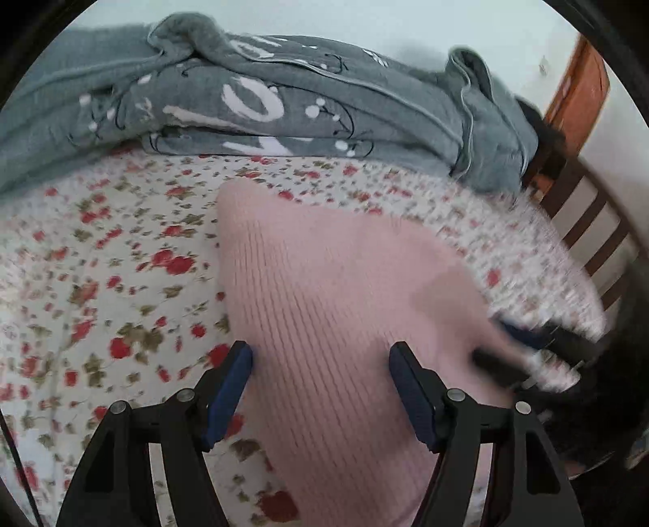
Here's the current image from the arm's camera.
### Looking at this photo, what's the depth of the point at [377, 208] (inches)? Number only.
12.5

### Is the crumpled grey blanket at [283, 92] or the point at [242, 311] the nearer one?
point at [242, 311]

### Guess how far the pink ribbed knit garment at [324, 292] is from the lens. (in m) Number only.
0.143

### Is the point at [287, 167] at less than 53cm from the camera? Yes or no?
yes

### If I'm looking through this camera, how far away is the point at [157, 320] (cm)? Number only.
15.1

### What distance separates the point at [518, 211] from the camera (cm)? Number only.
53.9

